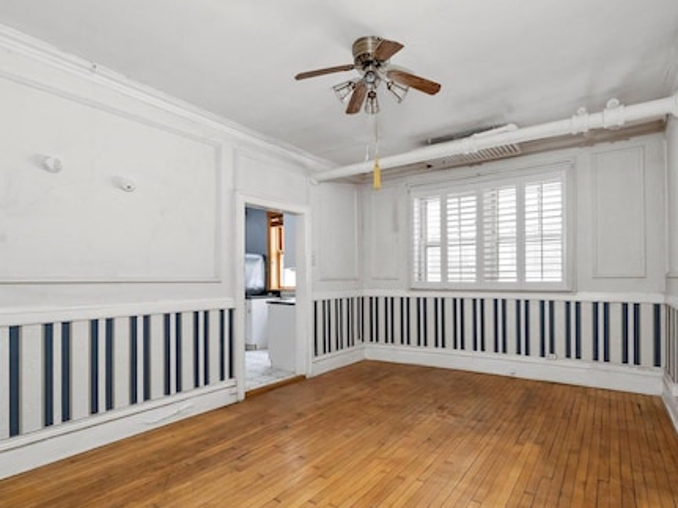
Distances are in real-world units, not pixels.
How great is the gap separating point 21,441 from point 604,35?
15.3 feet

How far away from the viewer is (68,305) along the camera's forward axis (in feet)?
9.61

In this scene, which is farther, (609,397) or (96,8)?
(609,397)

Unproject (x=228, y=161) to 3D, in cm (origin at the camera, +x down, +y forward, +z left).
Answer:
(-92, 410, 109)

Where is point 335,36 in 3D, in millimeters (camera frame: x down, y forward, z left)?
(-1401, 2609, -3)

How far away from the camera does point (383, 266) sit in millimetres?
5703

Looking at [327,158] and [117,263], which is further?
[327,158]

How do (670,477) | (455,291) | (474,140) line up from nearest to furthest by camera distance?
1. (670,477)
2. (474,140)
3. (455,291)

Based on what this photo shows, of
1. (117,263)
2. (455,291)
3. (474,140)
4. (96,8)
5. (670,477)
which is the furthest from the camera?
(455,291)

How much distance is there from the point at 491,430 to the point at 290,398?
2.05 meters

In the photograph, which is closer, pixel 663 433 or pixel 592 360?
pixel 663 433

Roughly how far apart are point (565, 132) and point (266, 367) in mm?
4590

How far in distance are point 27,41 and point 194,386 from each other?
2821mm

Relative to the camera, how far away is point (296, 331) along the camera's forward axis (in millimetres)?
4914

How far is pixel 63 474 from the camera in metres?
2.54

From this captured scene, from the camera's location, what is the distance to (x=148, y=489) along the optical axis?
7.47ft

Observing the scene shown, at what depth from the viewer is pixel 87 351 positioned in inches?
117

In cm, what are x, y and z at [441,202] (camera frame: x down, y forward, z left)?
(-69, 515, -144)

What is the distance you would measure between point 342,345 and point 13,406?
3506mm

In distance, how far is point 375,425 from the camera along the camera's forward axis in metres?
3.06

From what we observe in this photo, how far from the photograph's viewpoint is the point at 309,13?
2.40 metres

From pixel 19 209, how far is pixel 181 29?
5.23 feet

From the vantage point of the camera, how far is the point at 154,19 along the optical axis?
256cm
